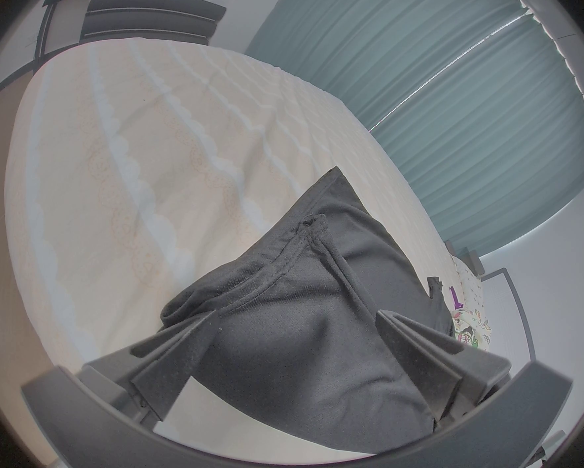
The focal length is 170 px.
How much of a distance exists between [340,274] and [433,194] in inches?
66.05

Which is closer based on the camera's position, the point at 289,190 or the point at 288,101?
the point at 289,190

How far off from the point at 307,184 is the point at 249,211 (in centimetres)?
10.0

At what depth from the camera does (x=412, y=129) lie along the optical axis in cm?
107.9

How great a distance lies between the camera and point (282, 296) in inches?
4.66

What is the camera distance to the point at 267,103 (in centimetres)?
26.1

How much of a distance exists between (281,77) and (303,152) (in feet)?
1.39

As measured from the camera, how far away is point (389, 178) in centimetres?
58.8

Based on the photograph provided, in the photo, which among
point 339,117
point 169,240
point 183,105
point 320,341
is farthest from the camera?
point 339,117

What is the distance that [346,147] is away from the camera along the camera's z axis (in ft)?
1.33

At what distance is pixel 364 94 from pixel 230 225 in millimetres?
1670

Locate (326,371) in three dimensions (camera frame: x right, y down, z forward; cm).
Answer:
(2.6, 10.5, 10.9)

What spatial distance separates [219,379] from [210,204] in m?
0.12

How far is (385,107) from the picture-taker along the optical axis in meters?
1.10

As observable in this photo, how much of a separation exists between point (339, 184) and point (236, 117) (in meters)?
0.17

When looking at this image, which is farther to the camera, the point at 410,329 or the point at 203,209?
the point at 203,209

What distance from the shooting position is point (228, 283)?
100mm

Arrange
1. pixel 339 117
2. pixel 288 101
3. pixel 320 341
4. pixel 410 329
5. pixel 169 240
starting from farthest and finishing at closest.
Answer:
pixel 339 117
pixel 288 101
pixel 320 341
pixel 169 240
pixel 410 329

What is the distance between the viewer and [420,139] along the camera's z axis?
108.2 centimetres

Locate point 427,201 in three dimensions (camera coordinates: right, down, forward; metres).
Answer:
(1.244, -0.290, 1.299)

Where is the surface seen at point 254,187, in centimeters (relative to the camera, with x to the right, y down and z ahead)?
(-3.7, -4.4, 16.0)

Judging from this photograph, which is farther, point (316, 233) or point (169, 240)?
point (316, 233)

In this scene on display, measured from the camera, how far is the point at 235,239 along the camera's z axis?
126mm
